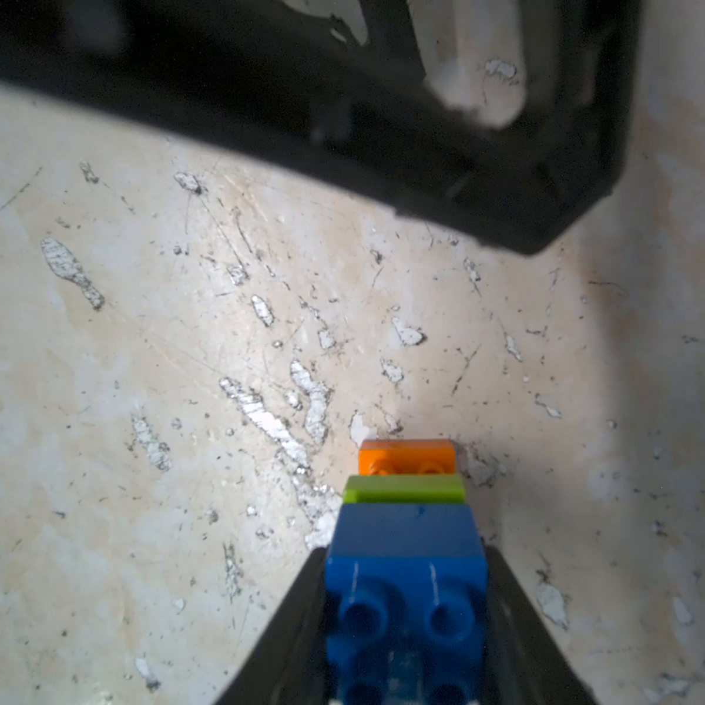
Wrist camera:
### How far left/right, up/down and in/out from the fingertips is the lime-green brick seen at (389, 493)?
0.0 inches to the left; 0.6 inches up; 0.3 inches forward

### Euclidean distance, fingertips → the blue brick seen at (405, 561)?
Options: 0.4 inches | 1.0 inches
1.0 inches

